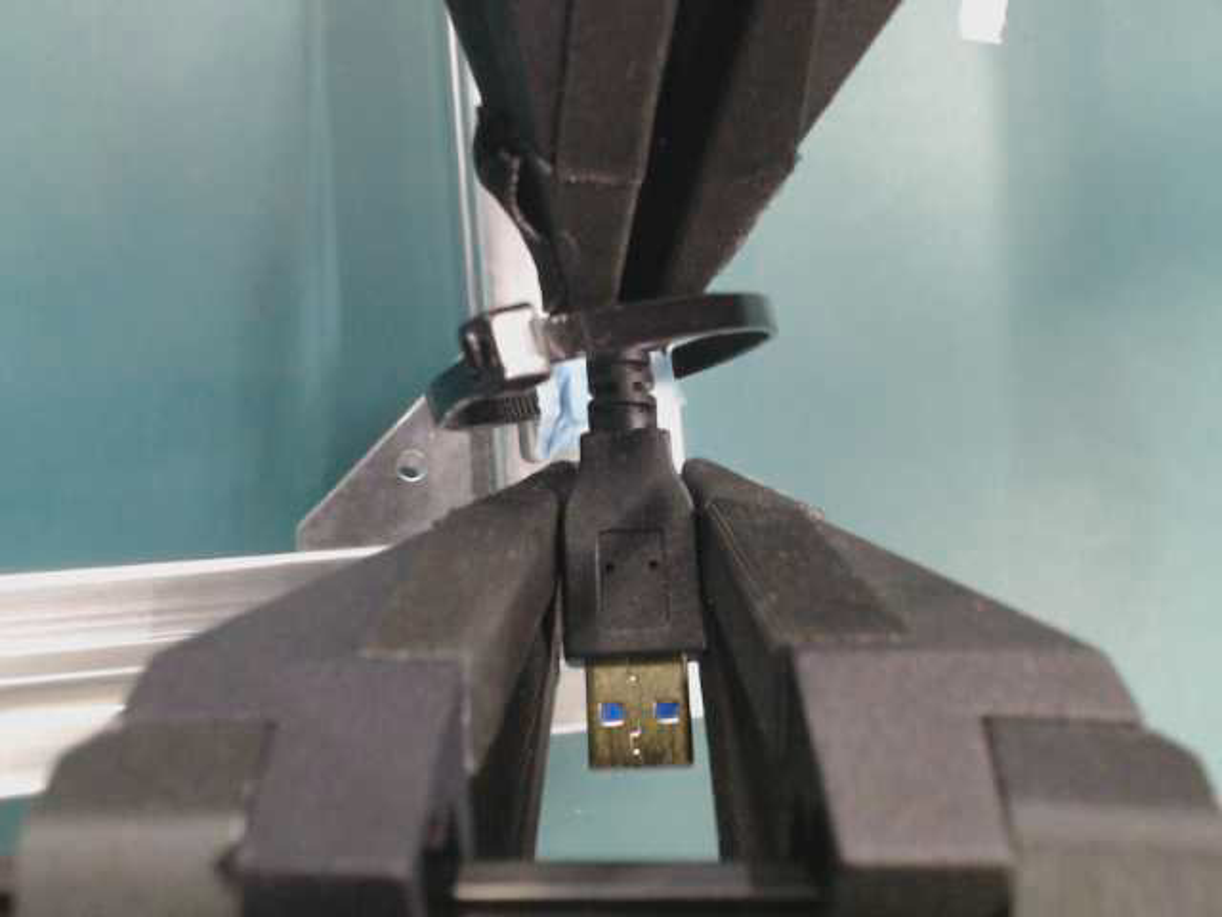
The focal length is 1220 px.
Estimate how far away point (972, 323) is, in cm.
23.6
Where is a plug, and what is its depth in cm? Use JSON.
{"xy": [638, 711], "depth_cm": 11.9}
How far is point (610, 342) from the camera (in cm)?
12.2
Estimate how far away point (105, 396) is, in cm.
19.9
